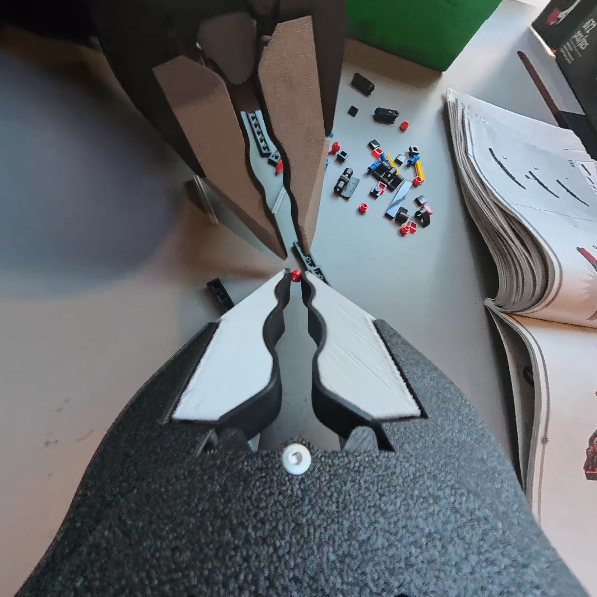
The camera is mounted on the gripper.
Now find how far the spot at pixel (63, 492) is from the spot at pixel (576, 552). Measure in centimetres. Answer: 28.3
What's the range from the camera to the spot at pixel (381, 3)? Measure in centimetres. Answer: 24.8
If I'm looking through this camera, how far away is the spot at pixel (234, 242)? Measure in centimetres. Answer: 17.0
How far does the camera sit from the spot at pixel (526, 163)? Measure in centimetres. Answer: 26.2
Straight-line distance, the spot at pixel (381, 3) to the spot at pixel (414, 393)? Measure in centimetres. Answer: 36.9
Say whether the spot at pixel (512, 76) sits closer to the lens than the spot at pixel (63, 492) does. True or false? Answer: false
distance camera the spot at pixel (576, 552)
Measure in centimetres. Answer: 15.1
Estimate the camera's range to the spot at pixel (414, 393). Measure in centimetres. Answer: 7.0
